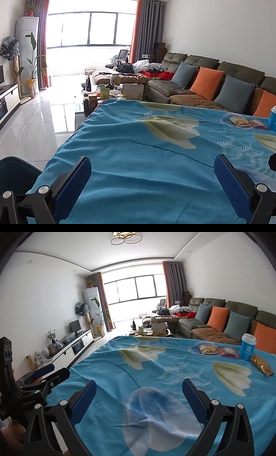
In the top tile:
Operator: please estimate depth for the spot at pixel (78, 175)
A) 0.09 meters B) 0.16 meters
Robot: A)
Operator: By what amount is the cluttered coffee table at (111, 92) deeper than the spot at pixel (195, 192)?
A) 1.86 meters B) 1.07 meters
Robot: B)
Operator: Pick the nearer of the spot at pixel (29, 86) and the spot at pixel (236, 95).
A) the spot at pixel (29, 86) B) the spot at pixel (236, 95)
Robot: B)
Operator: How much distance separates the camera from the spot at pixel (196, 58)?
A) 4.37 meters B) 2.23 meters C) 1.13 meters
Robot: B)
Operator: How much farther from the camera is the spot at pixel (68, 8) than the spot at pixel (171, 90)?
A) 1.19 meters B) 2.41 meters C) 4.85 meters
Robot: A)
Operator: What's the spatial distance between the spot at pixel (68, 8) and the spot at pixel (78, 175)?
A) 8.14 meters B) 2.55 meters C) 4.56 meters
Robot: C)
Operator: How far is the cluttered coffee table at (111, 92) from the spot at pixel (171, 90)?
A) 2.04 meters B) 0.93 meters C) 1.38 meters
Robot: B)
